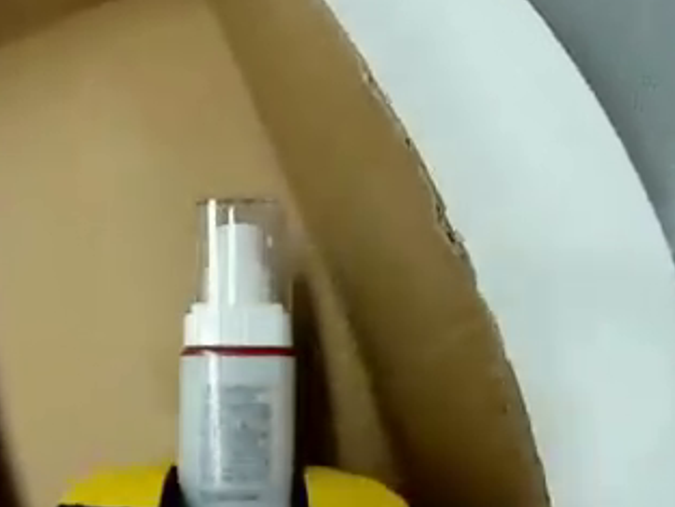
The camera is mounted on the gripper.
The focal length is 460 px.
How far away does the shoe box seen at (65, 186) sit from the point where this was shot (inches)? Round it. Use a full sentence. The camera sees the shoe box seen at (65, 186) at a depth of 6 in.
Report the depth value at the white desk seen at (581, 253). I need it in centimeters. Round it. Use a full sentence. The white desk seen at (581, 253) sits 19 cm from the camera.
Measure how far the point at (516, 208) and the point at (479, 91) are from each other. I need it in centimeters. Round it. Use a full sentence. The estimated distance from the point at (479, 91) to the point at (516, 208) is 6 cm.
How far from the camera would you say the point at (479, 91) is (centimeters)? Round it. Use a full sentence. The estimated depth of the point at (479, 91) from the camera is 21 cm.
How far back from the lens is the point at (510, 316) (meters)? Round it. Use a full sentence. Looking through the camera, the point at (510, 316) is about 0.17 m away.
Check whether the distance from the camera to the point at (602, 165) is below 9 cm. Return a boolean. false
